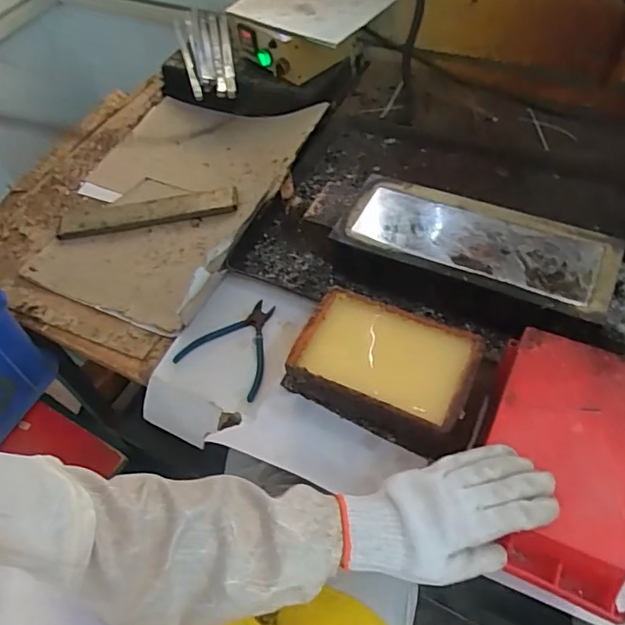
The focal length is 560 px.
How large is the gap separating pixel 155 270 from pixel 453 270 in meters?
0.474

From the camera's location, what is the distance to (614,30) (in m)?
0.951

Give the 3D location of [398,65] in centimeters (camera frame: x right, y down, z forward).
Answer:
(18.0, -51.6, 116.5)

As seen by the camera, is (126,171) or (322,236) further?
(126,171)

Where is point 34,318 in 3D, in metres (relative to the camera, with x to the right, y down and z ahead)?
(-0.422, 0.009, 0.848)

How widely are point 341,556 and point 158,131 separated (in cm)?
92.6

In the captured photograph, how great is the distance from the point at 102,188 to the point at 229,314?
0.420 meters

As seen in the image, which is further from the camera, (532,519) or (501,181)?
(501,181)

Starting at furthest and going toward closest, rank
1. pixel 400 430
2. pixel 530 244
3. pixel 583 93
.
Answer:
1. pixel 583 93
2. pixel 530 244
3. pixel 400 430

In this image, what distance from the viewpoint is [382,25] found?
43.78 inches

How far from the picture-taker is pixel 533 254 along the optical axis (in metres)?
0.708

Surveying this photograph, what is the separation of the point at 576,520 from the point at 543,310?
25.7cm

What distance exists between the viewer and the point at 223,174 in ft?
3.300

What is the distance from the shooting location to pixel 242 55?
110.9cm

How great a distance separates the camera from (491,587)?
113.4cm

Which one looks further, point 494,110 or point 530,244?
point 494,110

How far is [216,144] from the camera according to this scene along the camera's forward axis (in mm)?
1075

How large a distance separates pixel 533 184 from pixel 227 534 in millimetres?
730

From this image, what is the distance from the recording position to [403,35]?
111.2cm

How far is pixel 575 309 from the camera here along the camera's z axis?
648 millimetres

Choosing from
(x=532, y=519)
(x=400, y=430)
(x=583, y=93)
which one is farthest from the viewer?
(x=583, y=93)

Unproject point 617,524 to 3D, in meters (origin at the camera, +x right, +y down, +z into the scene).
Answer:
(0.257, 0.179, 0.471)

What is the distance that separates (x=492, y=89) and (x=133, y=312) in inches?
31.35
